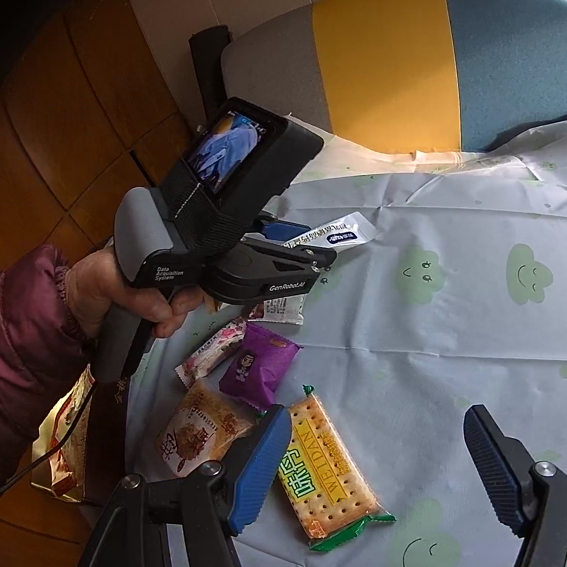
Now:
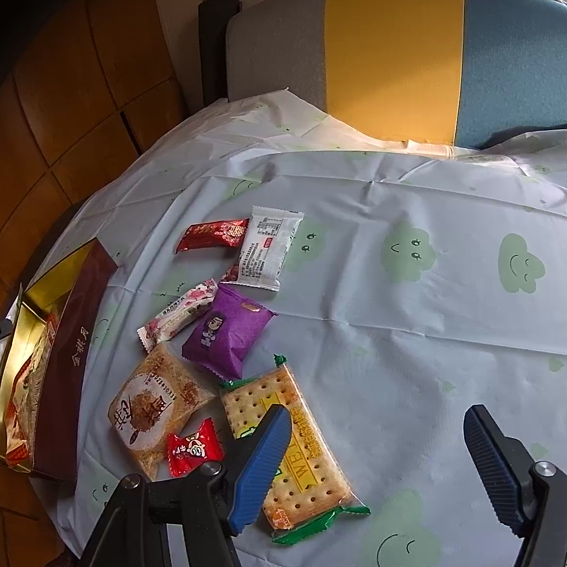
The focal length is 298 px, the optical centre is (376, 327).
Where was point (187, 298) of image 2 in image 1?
[219, 337]
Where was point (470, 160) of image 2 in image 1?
[478, 164]
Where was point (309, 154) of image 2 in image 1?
[318, 184]
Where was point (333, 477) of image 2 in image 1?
[361, 490]
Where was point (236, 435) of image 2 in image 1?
hidden
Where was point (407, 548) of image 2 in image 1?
[430, 551]
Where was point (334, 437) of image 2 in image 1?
[361, 455]
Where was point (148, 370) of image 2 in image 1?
[190, 405]
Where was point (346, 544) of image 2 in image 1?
[375, 549]
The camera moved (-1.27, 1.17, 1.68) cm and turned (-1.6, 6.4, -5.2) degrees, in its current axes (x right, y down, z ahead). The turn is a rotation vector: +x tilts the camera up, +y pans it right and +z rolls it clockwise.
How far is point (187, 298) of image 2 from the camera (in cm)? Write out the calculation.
In image 1: (219, 337)
Lens distortion: too large to triangulate
Depth ≈ 20.3 cm
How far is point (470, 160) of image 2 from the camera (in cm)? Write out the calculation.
In image 1: (478, 164)
Lens distortion: too large to triangulate
Depth ≈ 59.5 cm
